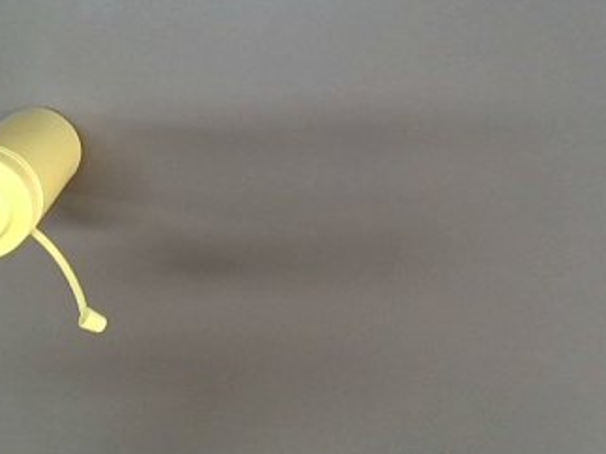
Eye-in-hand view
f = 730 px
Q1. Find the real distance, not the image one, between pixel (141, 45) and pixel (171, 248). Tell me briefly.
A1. Roughly 160 mm in a straight line.

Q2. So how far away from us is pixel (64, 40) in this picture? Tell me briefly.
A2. Approximately 518 mm.

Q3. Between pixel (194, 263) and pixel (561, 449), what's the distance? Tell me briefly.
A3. Straight line: 369 mm.

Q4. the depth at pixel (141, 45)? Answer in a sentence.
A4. That's 524 mm.

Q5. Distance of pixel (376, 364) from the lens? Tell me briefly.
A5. Depth: 625 mm.

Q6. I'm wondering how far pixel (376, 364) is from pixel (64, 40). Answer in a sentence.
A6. My estimate is 363 mm.

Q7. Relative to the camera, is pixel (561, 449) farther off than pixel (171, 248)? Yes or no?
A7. Yes

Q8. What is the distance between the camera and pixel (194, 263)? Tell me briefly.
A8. Roughly 582 mm from the viewpoint.

